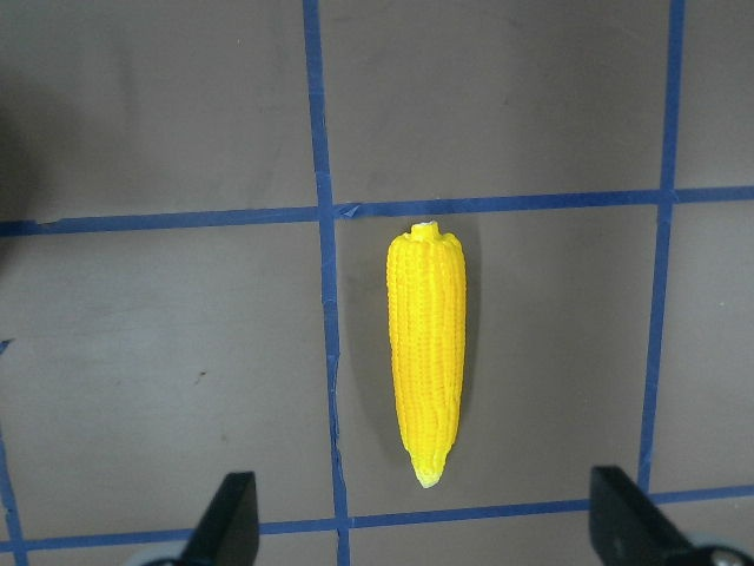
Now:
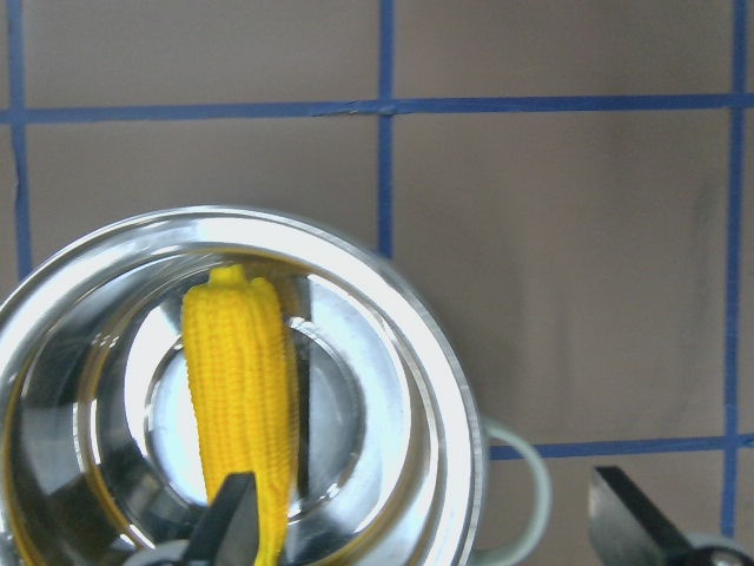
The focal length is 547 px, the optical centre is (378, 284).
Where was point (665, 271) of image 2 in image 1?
[228, 18]
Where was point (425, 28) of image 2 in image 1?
out of view
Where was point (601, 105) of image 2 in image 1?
out of view
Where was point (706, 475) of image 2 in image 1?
[300, 248]
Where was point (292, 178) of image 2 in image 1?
out of view
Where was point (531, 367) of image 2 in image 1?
[92, 131]
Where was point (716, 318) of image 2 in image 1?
[293, 74]
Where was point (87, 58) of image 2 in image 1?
out of view
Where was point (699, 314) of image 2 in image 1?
[272, 68]
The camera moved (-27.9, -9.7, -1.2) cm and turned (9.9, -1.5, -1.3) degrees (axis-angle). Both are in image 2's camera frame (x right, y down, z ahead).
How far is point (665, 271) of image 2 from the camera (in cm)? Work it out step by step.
Match in image 1: (228, 18)
Lens distortion: small
Corrected for the turn = (228, 18) rotated by (-9.9, 1.5, 1.3) degrees = (257, 125)
Parallax in x = 257 - 665 = -408 px
Pixels from centre = 257 - 378 = -121 px
Depth = (focal length × move right - pixels from centre × move ahead) / parallax = (547 × (-27.9) - (-121) × (-1.2)) / (-408) = (-15261.3 - 145.2) / (-408) = -15406.5 / (-408) = 37.8 cm
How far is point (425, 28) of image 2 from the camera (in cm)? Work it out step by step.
Match in image 1: out of view, so can't triangulate
Depth by eye ≈ 35.9 cm
